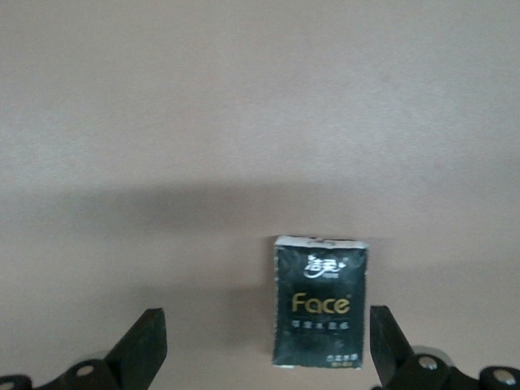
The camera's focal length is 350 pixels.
Measured against the claw, the black packet near (320, 273) lies right.
Relative to where the jaws point in the wrist view, the black packet near (320, 273) is 0.8 cm up.
